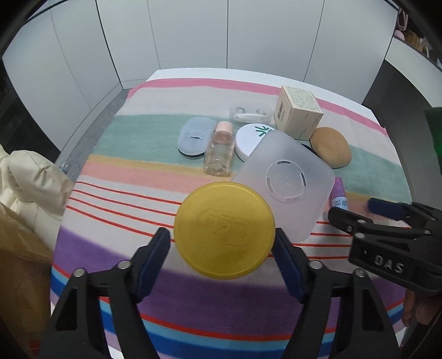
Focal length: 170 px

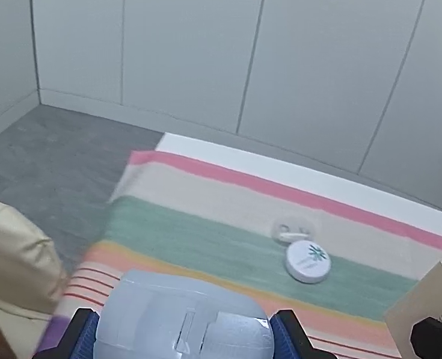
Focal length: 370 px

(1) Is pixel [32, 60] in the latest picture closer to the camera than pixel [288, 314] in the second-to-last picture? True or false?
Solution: False
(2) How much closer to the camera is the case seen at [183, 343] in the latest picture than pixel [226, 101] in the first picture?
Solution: 12.8 cm
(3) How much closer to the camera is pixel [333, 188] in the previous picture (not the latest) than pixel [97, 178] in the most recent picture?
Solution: 101.6 cm
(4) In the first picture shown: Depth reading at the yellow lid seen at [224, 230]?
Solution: 8.8 cm
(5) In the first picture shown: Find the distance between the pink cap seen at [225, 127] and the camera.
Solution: 17.8 cm
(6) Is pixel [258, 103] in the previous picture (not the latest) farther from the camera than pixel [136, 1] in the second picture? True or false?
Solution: False
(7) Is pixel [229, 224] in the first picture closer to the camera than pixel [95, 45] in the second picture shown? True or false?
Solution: True
